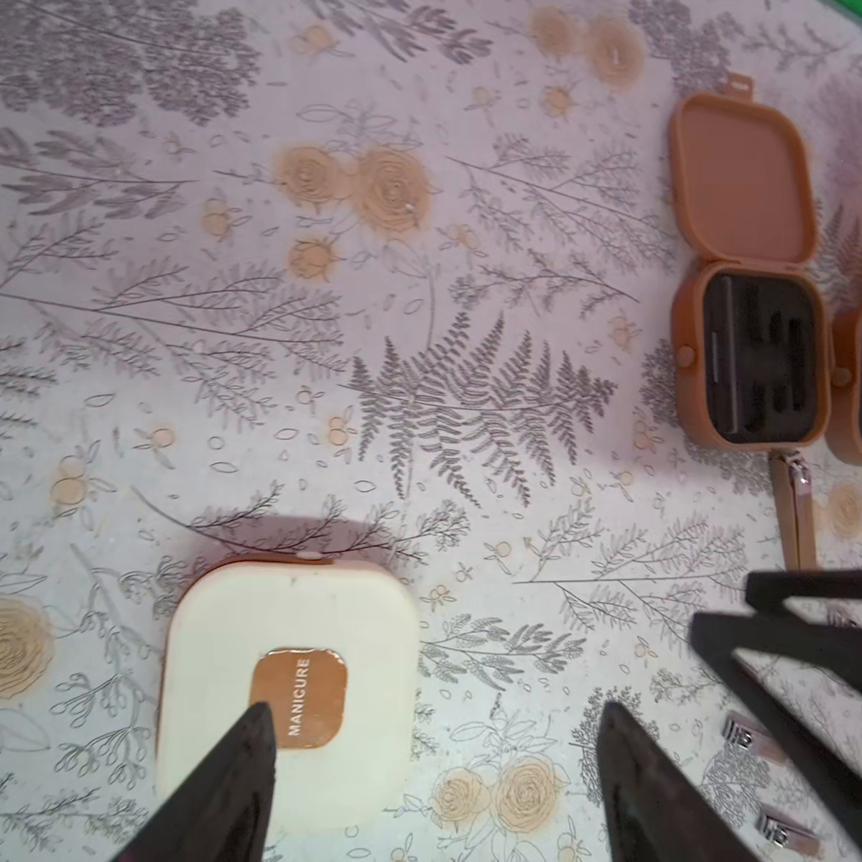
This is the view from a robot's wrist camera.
fingertips to the brown case located at x=739, y=166, forward component along the approach axis only? (Unit: millimetres) Leave out the unit.
287
how much sideways and how much vertical for the gripper to target the brown case located at x=739, y=166
(Unit: millimetres)
189 to the right; 98 up
